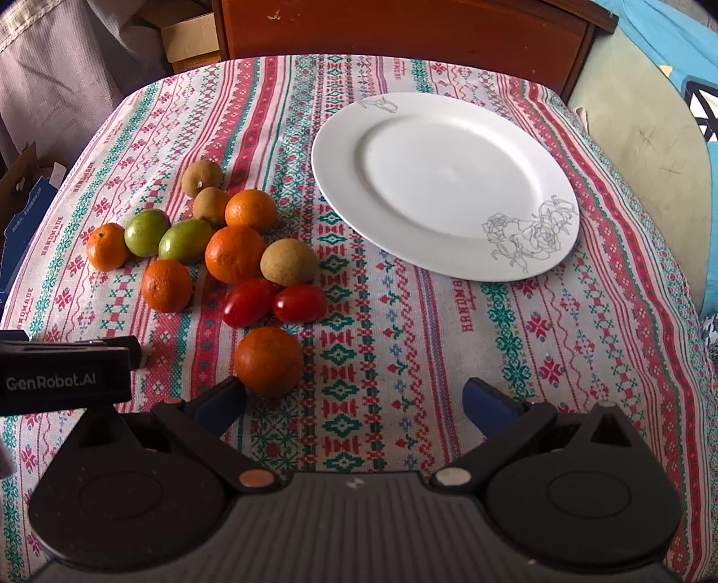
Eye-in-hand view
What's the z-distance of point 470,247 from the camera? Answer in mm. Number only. 190
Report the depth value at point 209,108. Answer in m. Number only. 0.277
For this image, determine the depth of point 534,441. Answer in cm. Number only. 6.9
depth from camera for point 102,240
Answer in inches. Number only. 6.6
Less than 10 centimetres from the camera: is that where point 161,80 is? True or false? False.
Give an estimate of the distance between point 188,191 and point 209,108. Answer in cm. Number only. 14.3
